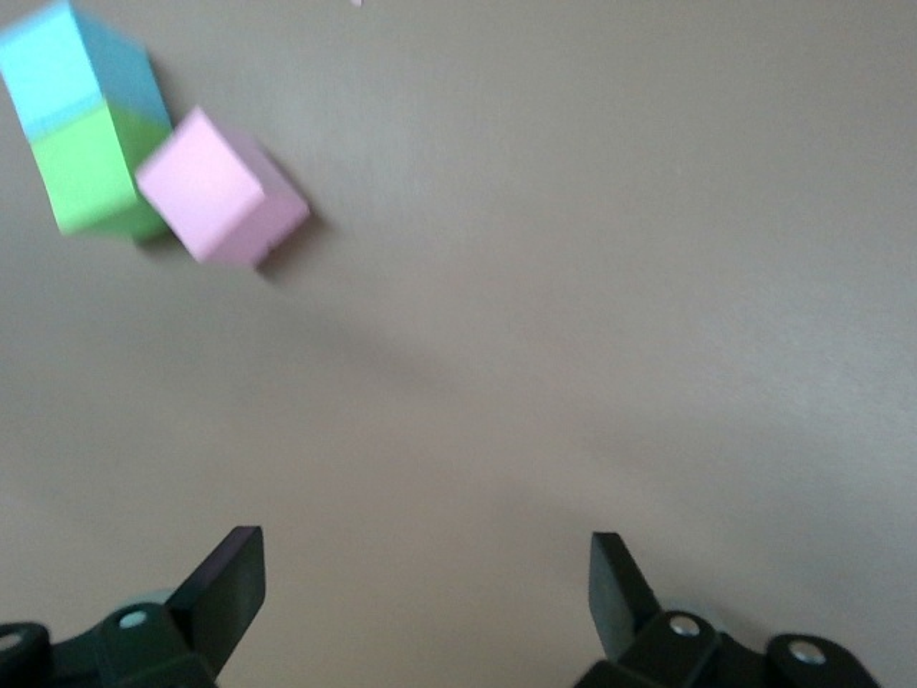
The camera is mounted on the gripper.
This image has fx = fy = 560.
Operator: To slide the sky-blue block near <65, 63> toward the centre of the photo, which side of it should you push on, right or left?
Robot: left
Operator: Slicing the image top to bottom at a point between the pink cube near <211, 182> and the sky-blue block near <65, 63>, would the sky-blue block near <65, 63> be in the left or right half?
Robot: left
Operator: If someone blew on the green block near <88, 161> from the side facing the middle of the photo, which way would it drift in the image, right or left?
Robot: left
